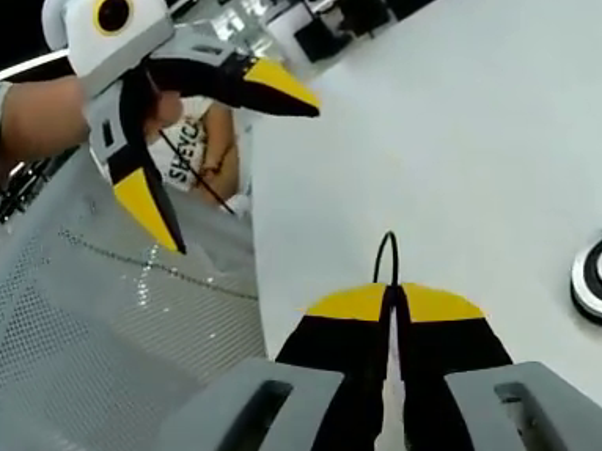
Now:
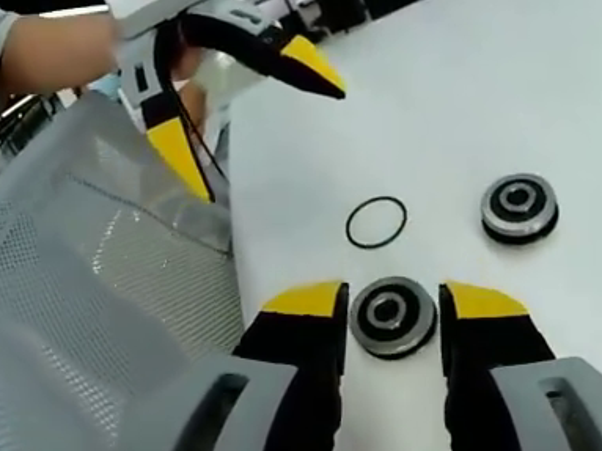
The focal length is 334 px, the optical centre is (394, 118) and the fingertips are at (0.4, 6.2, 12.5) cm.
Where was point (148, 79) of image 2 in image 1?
[114, 133]
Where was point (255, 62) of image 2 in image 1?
[223, 94]
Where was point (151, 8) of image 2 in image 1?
[112, 61]
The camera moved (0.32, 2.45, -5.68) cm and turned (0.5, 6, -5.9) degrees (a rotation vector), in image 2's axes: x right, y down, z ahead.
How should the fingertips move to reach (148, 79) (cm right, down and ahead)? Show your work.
In image 1: (114, 133)
Lens distortion: too large to triangulate
Depth by eye ≈ 15.1 cm
Right of the camera ≈ -13.9 cm
Down from the camera ≈ -2.2 cm
From the fingertips = (right, down, depth) - fingertips = (-13.9, -2.2, 15.1) - (0.4, 6.2, 12.5) = (-14.3, -8.4, 2.6) cm
Would closing now pinch that exact spot? no
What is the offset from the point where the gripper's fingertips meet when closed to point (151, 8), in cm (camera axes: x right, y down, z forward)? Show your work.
In image 1: (112, 61)
Lens distortion: too large to triangulate
Depth by eye ≈ 15.8 cm
Right of the camera ≈ -15.0 cm
Down from the camera ≈ -6.8 cm
From the fingertips = (right, down, depth) - fingertips = (-15.0, -6.8, 15.8) - (0.4, 6.2, 12.5) = (-15.4, -13.0, 3.3) cm
Would closing now pinch that exact spot? no
